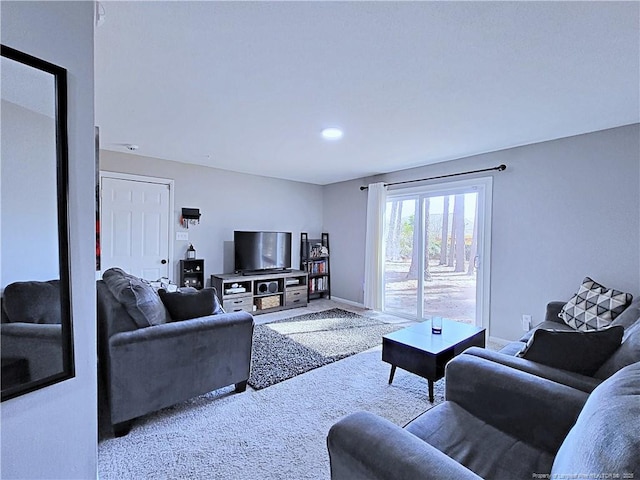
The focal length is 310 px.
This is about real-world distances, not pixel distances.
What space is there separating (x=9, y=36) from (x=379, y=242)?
441 centimetres

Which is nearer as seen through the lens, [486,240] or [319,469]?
[319,469]

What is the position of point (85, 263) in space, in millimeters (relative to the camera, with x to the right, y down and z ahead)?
(-971, 97, 1272)

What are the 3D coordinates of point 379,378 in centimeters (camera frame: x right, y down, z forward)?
(52, 122, 271)

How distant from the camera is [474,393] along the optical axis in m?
1.51

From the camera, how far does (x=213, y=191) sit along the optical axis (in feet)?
15.5

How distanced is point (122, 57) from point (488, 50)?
2031mm

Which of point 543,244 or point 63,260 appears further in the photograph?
point 543,244

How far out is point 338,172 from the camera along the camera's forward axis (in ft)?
16.1

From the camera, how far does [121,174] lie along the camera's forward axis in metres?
3.93

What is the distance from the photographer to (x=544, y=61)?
174 cm

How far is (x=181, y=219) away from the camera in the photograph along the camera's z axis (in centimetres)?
441

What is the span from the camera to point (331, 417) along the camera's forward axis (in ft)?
6.99

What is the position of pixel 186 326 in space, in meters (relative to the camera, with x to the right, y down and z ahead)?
(-0.92, 0.60, 2.12)

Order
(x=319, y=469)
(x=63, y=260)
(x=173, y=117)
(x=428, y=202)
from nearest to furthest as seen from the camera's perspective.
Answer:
1. (x=63, y=260)
2. (x=319, y=469)
3. (x=173, y=117)
4. (x=428, y=202)

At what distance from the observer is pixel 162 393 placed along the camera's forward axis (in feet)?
6.63

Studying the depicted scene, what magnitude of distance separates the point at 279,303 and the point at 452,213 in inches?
116

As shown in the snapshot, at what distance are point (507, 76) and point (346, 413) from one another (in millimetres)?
2468

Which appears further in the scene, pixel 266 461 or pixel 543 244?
pixel 543 244

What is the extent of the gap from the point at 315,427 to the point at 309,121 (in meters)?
2.37

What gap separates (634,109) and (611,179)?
0.68 meters

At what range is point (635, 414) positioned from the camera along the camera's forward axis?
28.9 inches

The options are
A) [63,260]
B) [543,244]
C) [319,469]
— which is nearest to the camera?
[63,260]
